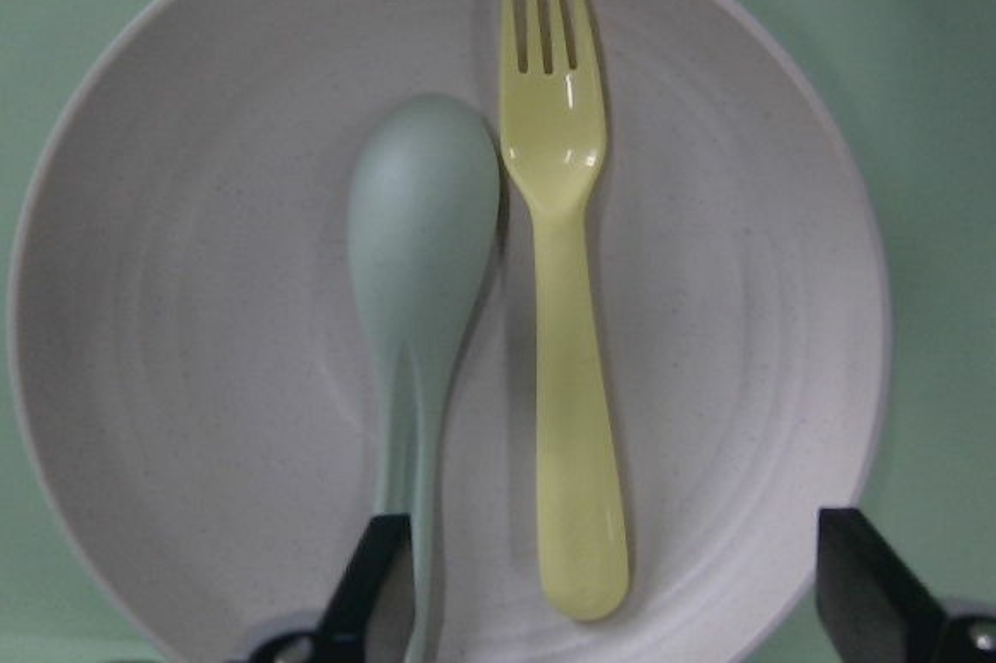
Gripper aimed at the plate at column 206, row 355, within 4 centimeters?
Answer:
No.
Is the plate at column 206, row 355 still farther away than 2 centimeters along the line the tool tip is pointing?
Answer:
Yes.
